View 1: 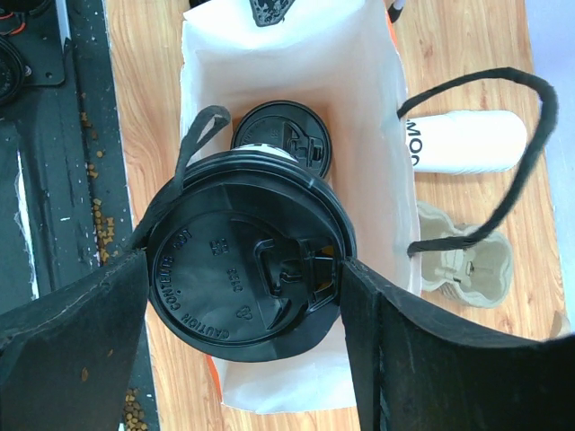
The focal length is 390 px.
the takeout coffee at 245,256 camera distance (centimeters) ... 13.9
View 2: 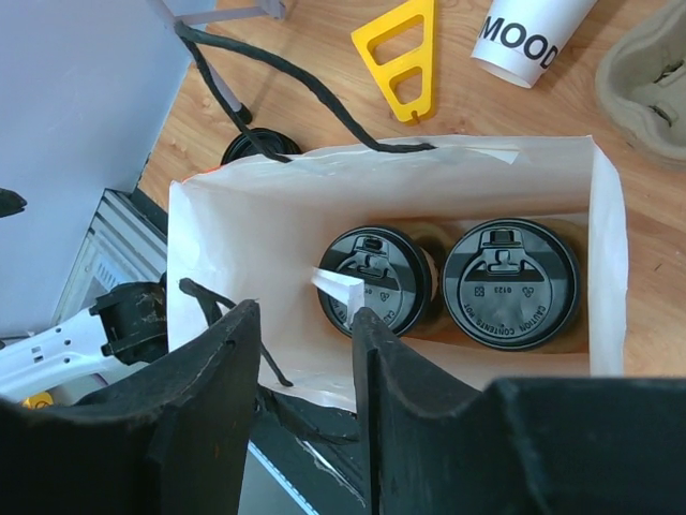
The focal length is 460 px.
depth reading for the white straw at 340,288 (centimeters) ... 32.1
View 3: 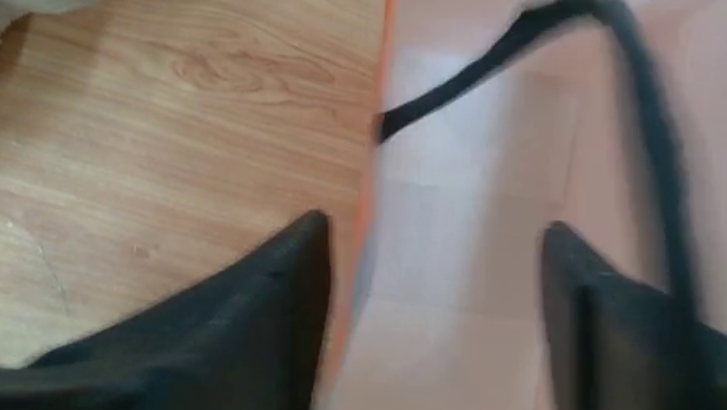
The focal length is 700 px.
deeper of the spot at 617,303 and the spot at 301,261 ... spot at 301,261
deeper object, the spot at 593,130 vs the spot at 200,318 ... spot at 593,130
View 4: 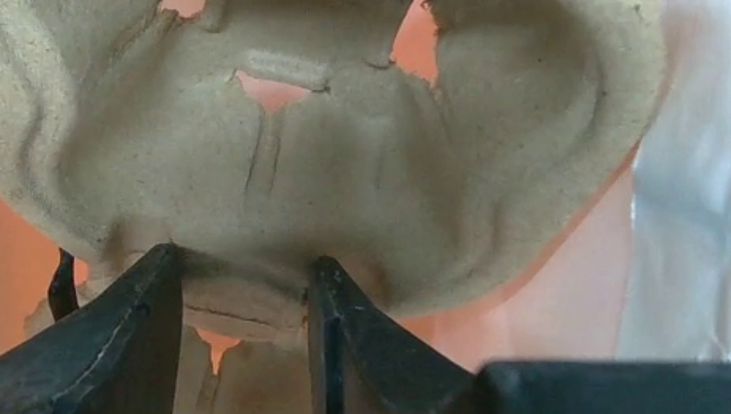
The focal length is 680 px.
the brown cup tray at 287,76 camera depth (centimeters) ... 16.0
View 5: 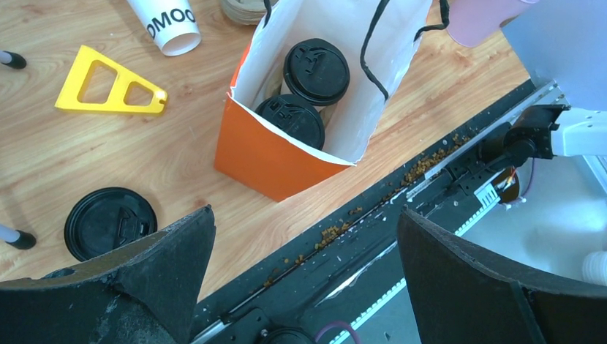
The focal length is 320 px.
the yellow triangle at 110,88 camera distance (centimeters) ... 44.5
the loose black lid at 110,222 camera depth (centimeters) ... 37.2
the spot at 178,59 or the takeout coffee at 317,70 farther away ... spot at 178,59
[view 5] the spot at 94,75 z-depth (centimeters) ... 44.4
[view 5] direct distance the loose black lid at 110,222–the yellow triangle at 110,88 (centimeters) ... 19.6
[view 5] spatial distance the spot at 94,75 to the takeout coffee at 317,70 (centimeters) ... 31.3
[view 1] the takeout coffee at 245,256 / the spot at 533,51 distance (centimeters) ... 79.0
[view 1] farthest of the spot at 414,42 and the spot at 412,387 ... spot at 414,42
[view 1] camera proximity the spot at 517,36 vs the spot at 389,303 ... spot at 389,303
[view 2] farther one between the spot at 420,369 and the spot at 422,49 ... spot at 422,49
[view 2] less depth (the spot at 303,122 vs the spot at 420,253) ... spot at 420,253
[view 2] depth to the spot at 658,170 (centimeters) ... 37.7
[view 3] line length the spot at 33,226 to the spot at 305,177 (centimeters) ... 13.8
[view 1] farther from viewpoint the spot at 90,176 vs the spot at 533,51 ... spot at 533,51
